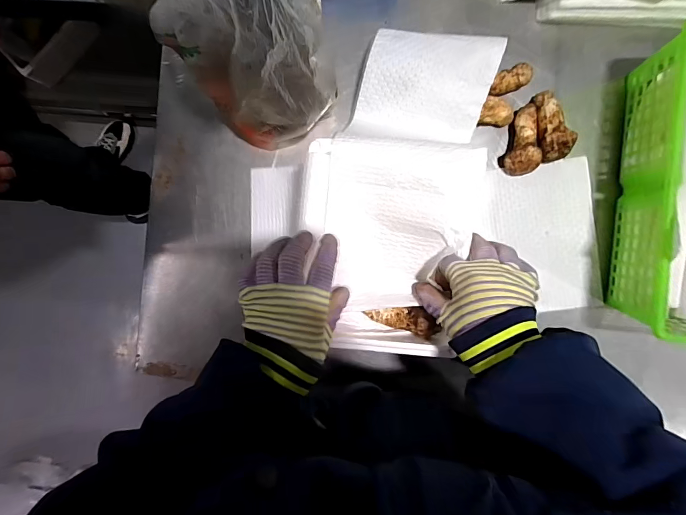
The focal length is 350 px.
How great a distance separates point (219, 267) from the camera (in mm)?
509

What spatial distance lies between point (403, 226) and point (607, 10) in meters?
0.384

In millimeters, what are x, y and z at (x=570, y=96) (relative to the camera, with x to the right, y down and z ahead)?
(308, -220, 496)

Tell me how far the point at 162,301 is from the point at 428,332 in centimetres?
38.7

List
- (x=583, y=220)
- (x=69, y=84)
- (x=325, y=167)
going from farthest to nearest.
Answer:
(x=69, y=84)
(x=583, y=220)
(x=325, y=167)

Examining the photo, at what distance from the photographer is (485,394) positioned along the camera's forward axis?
0.300 meters

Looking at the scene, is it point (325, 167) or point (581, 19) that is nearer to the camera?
point (325, 167)

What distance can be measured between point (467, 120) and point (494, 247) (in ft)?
0.612

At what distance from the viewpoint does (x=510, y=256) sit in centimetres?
36.6

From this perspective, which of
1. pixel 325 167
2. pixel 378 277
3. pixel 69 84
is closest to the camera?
pixel 325 167

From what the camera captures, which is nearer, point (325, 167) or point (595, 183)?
point (325, 167)

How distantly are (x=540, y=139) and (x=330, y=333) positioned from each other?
0.370 metres

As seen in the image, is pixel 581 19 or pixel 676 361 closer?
pixel 581 19

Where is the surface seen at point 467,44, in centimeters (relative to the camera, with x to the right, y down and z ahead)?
(14.9, -25.9, 43.1)

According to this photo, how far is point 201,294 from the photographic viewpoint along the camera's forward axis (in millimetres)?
515

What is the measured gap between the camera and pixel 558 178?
495mm

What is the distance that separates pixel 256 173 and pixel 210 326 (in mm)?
238

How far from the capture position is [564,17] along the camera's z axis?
0.462 m

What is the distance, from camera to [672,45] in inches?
16.05

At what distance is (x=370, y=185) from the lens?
1.258ft

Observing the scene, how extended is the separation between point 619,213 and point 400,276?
1.028 feet

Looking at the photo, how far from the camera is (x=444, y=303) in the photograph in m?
0.359

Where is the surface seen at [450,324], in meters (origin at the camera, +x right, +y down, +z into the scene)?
(0.100, 0.063, 0.343)
